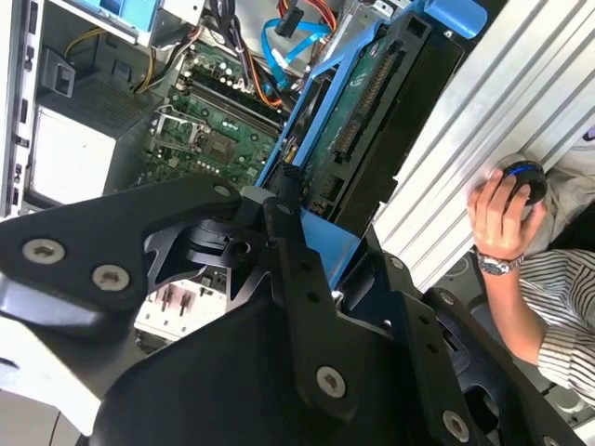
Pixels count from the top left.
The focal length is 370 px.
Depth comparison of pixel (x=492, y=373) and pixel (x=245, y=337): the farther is pixel (x=492, y=373).
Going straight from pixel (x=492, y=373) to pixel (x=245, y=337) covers 6.9 cm.
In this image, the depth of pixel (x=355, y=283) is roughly 12.9 cm.
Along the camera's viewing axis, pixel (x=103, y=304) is 6.2 cm out.
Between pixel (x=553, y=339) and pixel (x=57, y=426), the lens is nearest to pixel (x=553, y=339).
